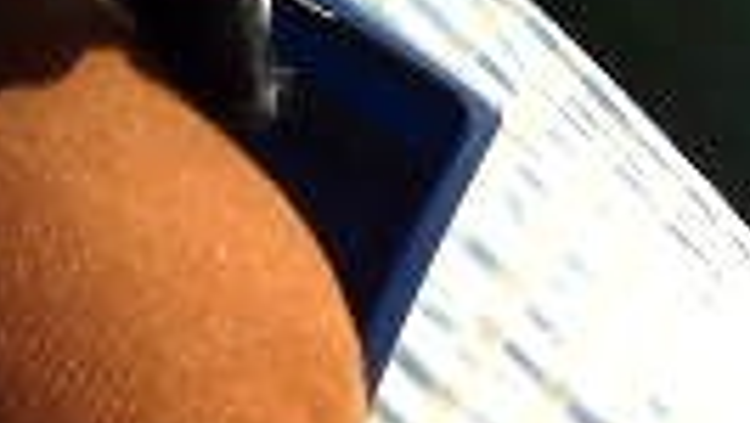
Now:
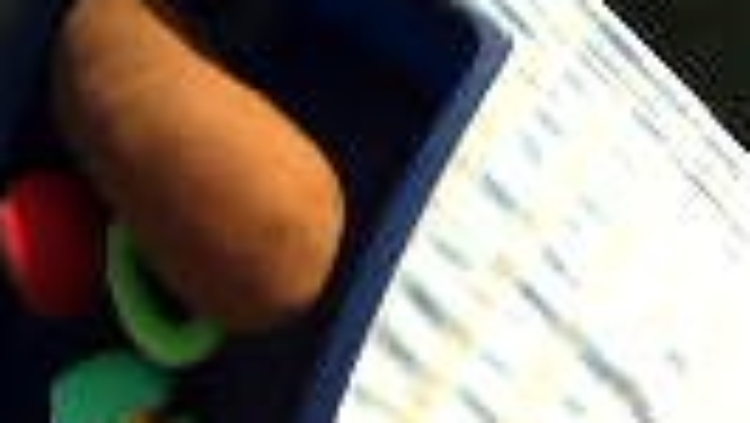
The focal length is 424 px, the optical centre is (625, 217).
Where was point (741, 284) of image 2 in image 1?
[720, 329]
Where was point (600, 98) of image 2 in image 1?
[583, 154]
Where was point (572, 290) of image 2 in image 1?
[556, 347]
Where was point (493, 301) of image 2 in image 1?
[480, 362]
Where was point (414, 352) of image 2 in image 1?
[403, 416]
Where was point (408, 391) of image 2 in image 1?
out of view
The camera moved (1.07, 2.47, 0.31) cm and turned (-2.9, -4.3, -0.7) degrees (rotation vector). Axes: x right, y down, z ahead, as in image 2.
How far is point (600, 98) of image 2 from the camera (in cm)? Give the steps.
In image 1: (583, 154)
Lens distortion: small
With the camera's turn undone = (583, 154) rotated by (2.9, 4.3, 0.7) degrees = (616, 132)
Parallax in y = 132 − 98 = 34 px
Pixels from centre = 132 − 217 = -85 px
Depth = (focal length × move down − pixels from centre × move ahead) / parallax = (424 × 2.47 − (-85) × 0.31) / 34 = (1047.28 − (-26.35)) / 34 = 1073.63 / 34 = 31.6 cm
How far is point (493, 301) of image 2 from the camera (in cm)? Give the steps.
In image 1: (480, 362)
Lens distortion: too large to triangulate
Depth by eye ≈ 26.3 cm
